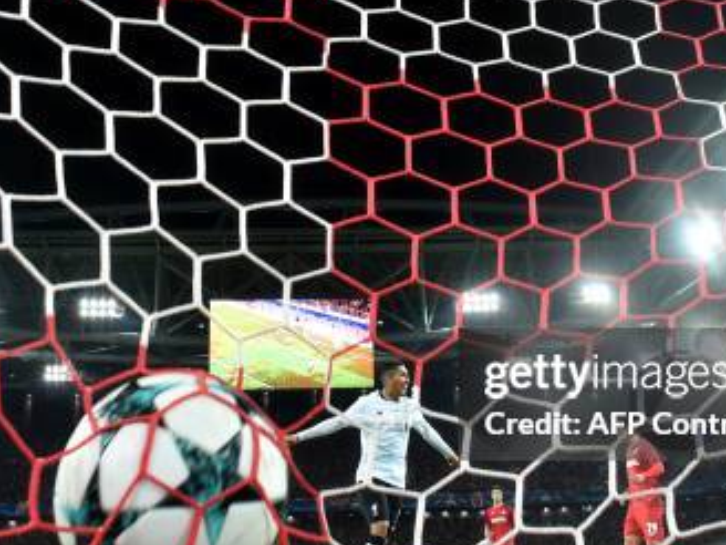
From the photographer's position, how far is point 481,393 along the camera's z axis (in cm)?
1643

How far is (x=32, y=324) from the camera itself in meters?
16.9

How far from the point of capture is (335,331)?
504 inches

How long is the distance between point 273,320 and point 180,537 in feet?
39.2

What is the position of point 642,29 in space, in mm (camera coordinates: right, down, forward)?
(3007, -2607, 10280)

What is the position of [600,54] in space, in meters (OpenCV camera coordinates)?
(2.66, -2.44, 10.71)

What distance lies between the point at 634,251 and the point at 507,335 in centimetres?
298

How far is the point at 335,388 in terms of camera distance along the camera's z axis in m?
16.3

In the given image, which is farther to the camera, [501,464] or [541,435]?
[501,464]

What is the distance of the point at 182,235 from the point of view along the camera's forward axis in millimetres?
16206

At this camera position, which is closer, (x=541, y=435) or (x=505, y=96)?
(x=505, y=96)

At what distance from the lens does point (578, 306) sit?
18227 mm

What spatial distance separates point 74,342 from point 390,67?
8.95m

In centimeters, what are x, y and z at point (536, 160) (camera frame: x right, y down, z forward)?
(224, -145, 1237)

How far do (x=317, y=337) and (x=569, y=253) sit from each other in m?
5.33

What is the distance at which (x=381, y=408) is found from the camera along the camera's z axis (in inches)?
224

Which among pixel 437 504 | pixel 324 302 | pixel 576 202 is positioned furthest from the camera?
pixel 437 504

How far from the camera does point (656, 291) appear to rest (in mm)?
18291

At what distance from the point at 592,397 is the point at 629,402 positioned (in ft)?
3.14

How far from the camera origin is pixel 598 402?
13.4m

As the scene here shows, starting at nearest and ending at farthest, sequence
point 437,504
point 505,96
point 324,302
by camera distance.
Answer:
point 505,96, point 324,302, point 437,504

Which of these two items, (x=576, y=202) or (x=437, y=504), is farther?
(x=437, y=504)

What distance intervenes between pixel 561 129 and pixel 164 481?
965 centimetres
